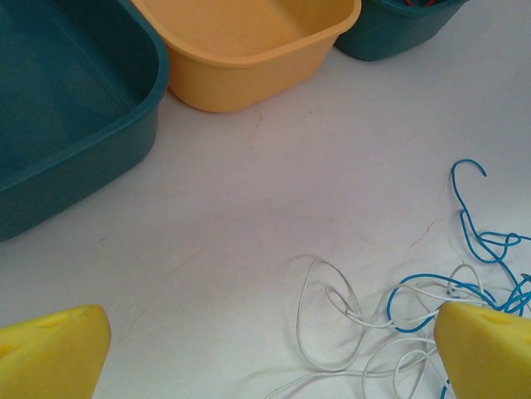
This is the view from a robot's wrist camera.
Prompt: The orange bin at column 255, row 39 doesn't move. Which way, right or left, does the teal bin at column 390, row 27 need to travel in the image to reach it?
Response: left

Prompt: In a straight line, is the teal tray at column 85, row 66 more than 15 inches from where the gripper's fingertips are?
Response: no

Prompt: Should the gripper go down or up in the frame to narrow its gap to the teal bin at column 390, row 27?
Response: up

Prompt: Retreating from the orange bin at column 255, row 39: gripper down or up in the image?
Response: down

